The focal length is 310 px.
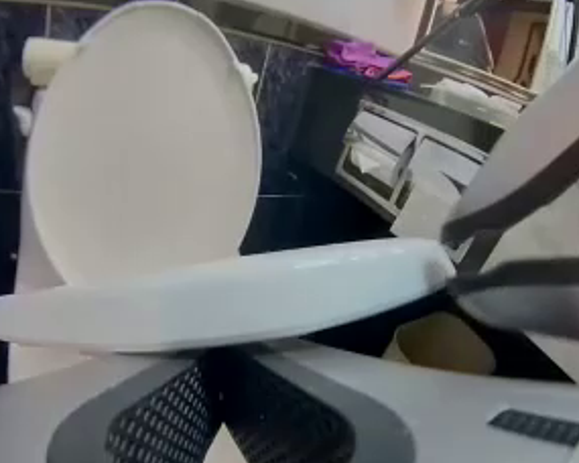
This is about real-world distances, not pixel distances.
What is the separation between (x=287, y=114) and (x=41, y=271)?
0.635 meters

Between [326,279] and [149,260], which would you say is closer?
[326,279]

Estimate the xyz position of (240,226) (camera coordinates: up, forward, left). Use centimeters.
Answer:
(0.8, 52.2, 8.2)

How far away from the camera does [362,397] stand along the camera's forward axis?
0.071 meters

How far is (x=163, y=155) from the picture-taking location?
1.349 feet

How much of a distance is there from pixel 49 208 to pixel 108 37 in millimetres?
250

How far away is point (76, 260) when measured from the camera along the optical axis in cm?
38.9

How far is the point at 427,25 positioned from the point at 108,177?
3.096ft

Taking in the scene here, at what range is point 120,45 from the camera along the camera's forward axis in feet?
1.031

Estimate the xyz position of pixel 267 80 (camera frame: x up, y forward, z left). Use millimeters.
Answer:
(345, 651, 42)

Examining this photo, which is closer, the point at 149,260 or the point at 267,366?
the point at 267,366

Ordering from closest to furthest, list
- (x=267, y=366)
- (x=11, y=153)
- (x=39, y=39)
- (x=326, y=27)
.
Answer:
(x=267, y=366)
(x=39, y=39)
(x=11, y=153)
(x=326, y=27)

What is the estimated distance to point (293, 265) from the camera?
0.084 metres

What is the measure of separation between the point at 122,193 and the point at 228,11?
1.403 feet

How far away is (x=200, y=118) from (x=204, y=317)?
0.406 meters

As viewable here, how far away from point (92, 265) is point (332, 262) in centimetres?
44.5

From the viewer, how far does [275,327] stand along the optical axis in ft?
0.269

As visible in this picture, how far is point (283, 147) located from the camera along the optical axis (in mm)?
787

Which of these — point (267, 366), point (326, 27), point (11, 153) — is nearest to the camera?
point (267, 366)

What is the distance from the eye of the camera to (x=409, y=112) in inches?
19.95

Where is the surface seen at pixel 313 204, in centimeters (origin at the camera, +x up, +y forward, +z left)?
(8.4, 97.1, -7.7)

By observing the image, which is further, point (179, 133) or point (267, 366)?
point (179, 133)

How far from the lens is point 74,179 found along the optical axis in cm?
34.9
